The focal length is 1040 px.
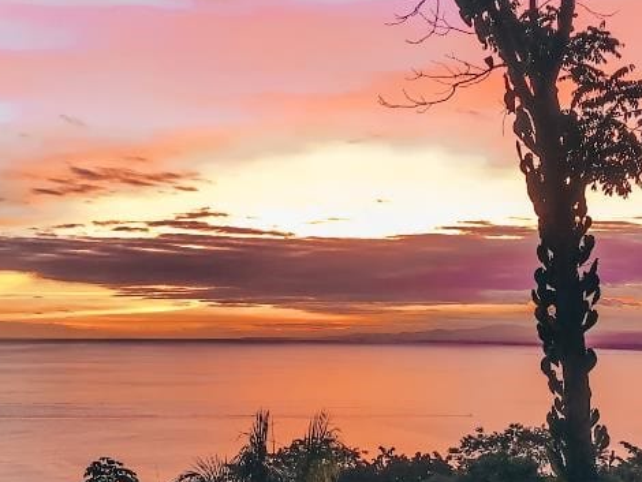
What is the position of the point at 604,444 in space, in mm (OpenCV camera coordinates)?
(2878, 2070, 10503)

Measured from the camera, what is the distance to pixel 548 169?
11.3 metres

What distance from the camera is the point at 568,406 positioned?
10782mm

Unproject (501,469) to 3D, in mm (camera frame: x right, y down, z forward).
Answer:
(3969, 5006, 22633)

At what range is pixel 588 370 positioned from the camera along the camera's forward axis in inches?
429

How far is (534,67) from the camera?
11.4 meters

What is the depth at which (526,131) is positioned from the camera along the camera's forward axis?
37.6 ft

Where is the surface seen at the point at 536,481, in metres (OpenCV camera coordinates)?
(4.57, 5.11, 21.92)

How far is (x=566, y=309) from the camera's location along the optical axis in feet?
36.0

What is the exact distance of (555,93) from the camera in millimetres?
11514

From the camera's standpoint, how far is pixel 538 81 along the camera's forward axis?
37.5ft

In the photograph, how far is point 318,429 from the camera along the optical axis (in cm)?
1468

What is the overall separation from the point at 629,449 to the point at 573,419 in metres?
23.7
